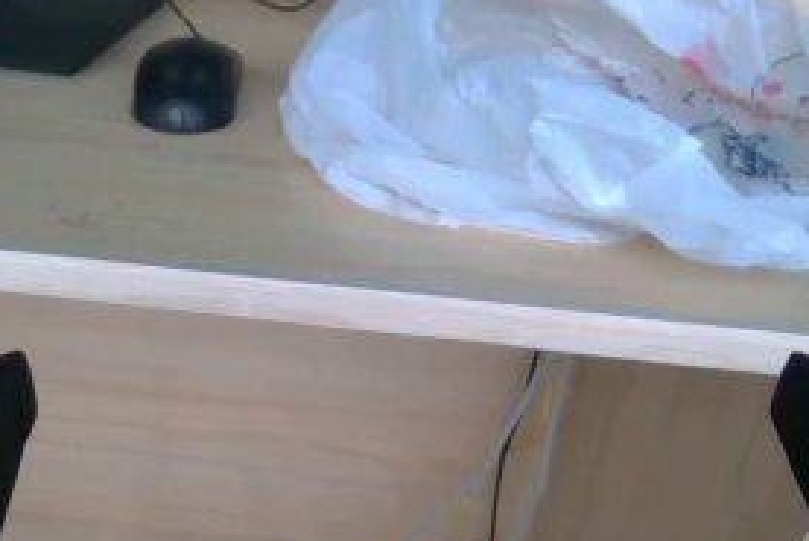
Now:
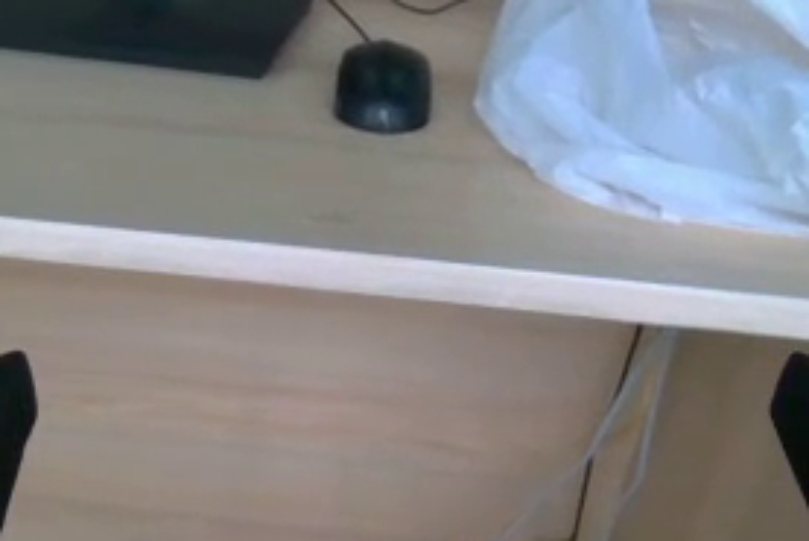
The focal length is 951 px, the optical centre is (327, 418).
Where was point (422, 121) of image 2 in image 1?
[224, 120]
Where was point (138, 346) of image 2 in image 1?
[35, 349]
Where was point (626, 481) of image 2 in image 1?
[531, 490]
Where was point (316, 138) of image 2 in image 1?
[106, 139]
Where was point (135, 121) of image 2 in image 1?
out of view
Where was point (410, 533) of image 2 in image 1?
out of view
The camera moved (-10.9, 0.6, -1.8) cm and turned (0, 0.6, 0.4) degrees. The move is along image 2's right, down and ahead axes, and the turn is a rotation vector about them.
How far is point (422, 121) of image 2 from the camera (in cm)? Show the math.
Same point in image 1: (224, 120)
Lens distortion: small
Corrected for the turn = (224, 120) rotated by (0, -0.6, -0.4) degrees = (212, 120)
Parallax in x = 212 - 422 = -210 px
Pixels from centre = 212 - 327 = -115 px
Depth = (focal length * move right - pixels from centre * move ahead) / parallax = (951 * (-10.9) - (-115) * (-1.8)) / (-210) = (-10365.9 - 207) / (-210) = -10572.9 / (-210) = 50.3 cm
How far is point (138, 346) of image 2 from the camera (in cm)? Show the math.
Same point in image 1: (35, 349)
Lens distortion: small
Corrected for the turn = (35, 349) rotated by (0, -0.6, -0.4) degrees = (24, 351)
Parallax in x = 24 - 138 = -114 px
Pixels from centre = 24 - 327 = -303 px
Depth = (focal length * move right - pixels from centre * move ahead) / parallax = (951 * (-10.9) - (-303) * (-1.8)) / (-114) = (-10365.9 - 545.4) / (-114) = -10911.3 / (-114) = 95.7 cm
